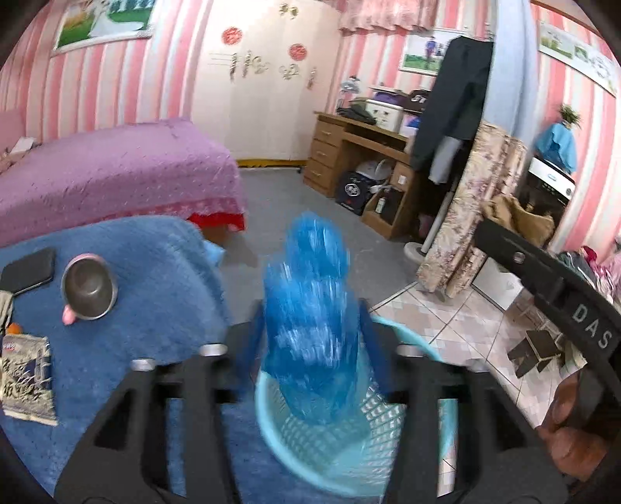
Camera distance of the light blue basket near x=271, y=422? Round it. Answer: 7 in
In this picture, how far from the camera is the blue plastic bag near x=310, y=310? Round it. Answer: 4 in
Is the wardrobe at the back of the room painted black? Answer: No, the wardrobe is a pale cream or white colour.
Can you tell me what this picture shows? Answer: It shows a gripper holding a crinkled blue plastic item over a light blue basket, in a bedroom with pink striped walls, a purple-covered bed and a wooden desk.
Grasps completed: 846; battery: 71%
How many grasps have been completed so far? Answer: 846 grasps
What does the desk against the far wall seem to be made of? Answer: The desk seems to be made of wood or a wood-look board.
what depth is the blue blanket near x=155, y=294 at
Round it. Answer: 10 in
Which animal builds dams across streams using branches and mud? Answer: Beavers build dams across streams using branches and mud.
Is the point at x=150, y=238 at a shallower depth than the point at x=217, y=109? Answer: Yes
